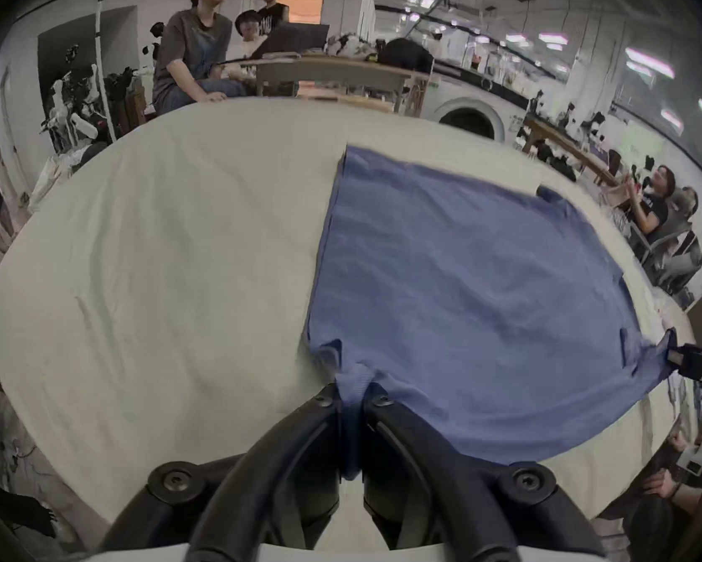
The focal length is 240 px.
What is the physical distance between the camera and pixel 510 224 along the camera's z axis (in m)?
0.321

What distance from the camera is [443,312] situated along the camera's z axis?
20.4 centimetres

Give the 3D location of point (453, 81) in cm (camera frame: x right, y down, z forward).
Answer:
(50.6, -97.1, 82.6)

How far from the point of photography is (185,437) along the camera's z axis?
0.374ft

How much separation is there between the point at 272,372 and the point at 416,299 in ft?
0.445

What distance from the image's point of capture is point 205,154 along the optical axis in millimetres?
340

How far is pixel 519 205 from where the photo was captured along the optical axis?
0.366 meters

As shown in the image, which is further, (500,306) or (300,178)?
(300,178)

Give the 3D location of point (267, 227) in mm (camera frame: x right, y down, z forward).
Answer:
(-89, -57, 241)

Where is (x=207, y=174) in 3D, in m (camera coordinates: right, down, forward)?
(-0.218, -0.161, 0.296)

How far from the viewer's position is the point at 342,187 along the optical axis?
0.999 ft

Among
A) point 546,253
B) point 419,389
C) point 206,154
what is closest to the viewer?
point 419,389

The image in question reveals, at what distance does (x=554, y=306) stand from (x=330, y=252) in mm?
263

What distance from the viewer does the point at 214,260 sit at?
205mm

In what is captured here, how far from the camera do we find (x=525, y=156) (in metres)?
0.805

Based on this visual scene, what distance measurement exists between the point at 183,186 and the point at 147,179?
0.345ft

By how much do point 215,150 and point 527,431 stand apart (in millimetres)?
579

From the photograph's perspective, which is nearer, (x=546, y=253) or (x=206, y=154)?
(x=546, y=253)

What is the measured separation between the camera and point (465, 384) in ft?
0.516

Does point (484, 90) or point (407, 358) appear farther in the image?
point (484, 90)

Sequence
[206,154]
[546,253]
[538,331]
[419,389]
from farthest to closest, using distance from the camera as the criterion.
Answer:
[206,154] → [546,253] → [538,331] → [419,389]

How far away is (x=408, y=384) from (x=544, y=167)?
1.254m

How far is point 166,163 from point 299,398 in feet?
1.481
